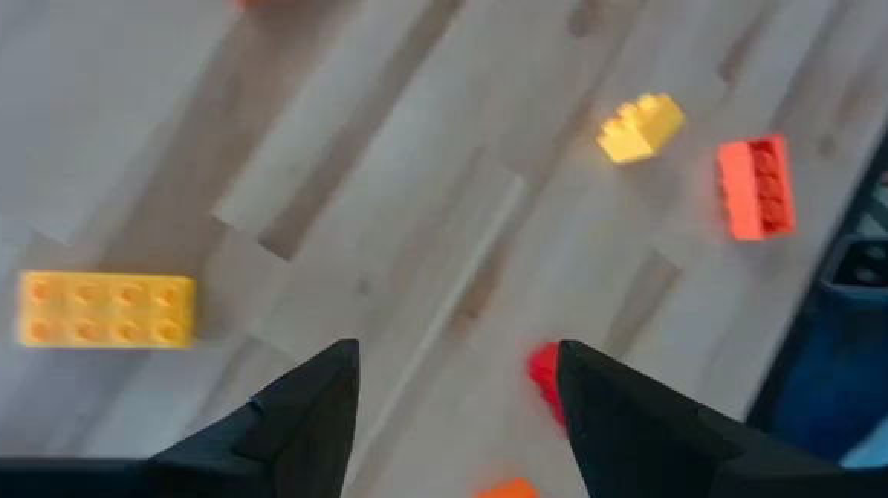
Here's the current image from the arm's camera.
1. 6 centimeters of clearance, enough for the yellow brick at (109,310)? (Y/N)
Y.
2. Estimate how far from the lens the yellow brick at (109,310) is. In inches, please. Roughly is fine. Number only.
8
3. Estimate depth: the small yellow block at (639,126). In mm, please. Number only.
275
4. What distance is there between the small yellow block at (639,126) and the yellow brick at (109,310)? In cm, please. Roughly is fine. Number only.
28
